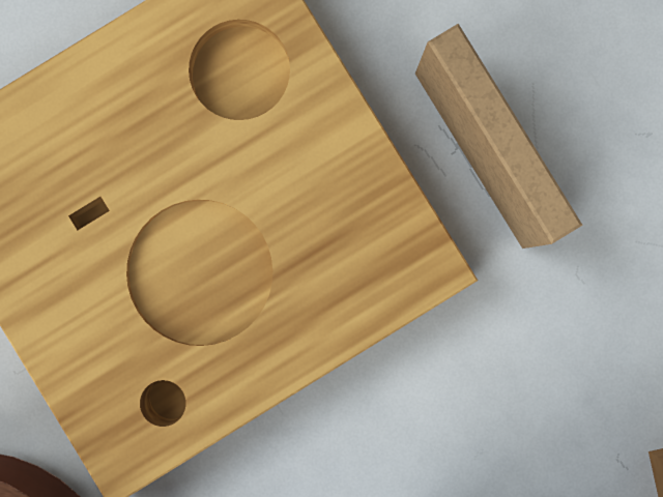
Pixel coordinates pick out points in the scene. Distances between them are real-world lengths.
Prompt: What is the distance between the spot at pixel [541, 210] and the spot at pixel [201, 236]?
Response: 90mm

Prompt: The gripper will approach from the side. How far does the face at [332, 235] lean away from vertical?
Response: 90°

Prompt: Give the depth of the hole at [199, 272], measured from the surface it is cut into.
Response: 3mm

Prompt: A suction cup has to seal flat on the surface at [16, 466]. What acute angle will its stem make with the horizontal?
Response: 0°

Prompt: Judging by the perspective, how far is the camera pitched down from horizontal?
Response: 88°

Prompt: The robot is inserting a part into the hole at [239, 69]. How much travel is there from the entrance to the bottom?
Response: 8mm

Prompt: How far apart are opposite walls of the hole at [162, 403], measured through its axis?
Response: 12mm

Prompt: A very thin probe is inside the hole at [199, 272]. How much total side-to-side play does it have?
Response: 39mm

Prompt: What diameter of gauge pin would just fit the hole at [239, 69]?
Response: 27mm

